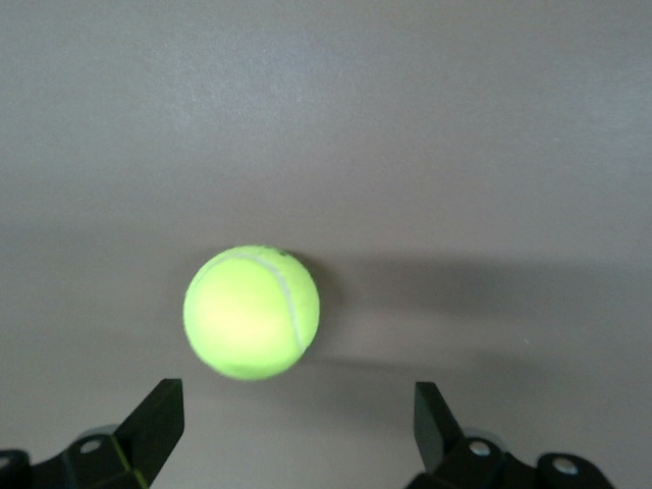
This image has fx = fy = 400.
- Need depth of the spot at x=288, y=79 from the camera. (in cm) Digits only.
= 20.8
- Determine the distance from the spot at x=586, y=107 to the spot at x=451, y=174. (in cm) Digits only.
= 7.6
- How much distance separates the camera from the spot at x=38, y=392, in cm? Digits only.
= 24.2
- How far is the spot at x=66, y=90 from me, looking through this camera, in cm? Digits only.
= 21.4
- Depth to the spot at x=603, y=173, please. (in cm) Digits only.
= 20.7
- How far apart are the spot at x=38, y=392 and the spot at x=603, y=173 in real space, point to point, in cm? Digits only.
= 35.2
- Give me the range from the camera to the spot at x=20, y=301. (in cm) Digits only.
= 23.3
